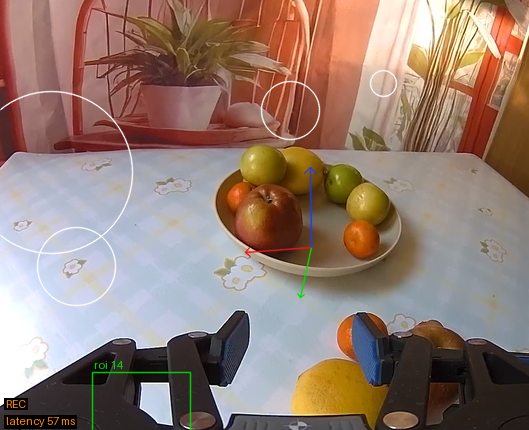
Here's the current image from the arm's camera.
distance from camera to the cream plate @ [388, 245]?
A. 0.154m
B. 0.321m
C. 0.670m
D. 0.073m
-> B. 0.321m
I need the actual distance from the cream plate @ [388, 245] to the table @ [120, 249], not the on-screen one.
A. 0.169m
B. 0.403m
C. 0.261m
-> C. 0.261m
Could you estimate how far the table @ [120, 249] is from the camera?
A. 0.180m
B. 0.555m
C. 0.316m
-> C. 0.316m
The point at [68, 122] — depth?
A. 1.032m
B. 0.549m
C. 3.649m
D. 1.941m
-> B. 0.549m
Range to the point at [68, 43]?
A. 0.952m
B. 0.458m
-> B. 0.458m
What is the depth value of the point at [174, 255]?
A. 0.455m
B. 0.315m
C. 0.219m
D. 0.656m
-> B. 0.315m
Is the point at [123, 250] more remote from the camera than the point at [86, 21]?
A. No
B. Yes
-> A. No
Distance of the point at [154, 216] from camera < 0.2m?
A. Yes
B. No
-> B. No
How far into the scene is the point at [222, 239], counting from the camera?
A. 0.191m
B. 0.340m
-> B. 0.340m
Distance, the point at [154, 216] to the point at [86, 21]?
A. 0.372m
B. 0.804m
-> A. 0.372m
